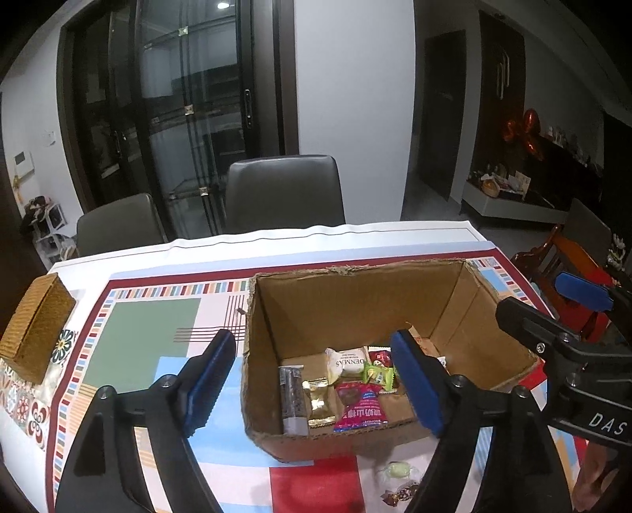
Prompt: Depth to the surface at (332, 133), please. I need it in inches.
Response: About 41.8 in

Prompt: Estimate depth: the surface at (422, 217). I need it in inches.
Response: About 84.1 in

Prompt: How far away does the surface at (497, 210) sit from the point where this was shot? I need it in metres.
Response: About 1.733 m

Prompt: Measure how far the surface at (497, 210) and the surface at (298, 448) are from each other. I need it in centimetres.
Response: About 244.7 cm

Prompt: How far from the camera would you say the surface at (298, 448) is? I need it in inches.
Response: About 5.2 in

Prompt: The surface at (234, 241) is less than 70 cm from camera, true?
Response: Yes

